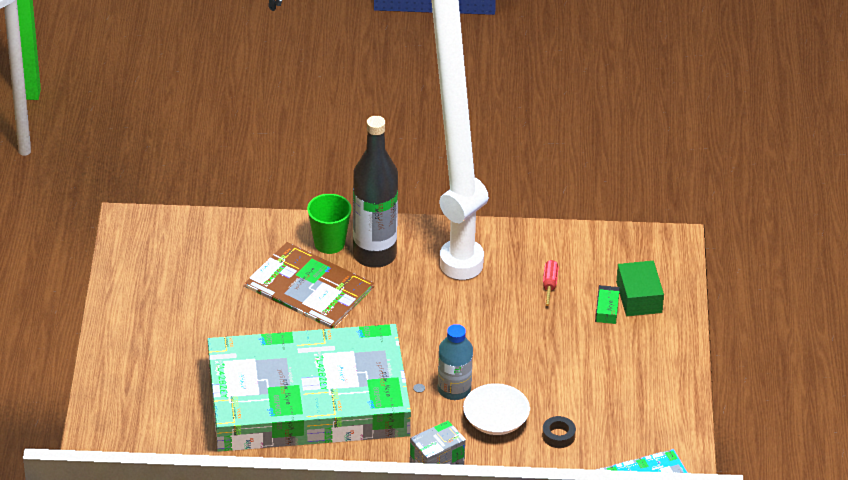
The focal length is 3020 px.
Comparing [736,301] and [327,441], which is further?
[736,301]

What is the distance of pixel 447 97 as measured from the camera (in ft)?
16.30

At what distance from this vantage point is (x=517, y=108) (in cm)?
680.7

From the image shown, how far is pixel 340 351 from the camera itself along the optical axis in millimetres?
4988

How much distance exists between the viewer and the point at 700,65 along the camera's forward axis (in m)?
6.93

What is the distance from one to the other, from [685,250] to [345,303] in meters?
0.61

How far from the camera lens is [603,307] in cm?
512.6

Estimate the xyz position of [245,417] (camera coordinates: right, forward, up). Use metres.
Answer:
(-0.288, 4.875, -0.286)

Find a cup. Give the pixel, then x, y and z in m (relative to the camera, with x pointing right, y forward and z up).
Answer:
(329, 222), at (-0.162, 5.181, 0.030)

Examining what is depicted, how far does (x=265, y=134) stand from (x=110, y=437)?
1.90 meters

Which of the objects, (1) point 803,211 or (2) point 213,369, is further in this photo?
(1) point 803,211

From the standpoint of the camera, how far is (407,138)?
6.73 meters

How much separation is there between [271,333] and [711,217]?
178.2 cm

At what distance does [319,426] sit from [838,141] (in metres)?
2.22

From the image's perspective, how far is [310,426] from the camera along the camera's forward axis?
4886mm

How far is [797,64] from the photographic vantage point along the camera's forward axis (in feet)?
22.76

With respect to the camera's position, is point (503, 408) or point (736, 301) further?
point (736, 301)

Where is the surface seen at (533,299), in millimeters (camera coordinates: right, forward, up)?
(187, 5171, -102)
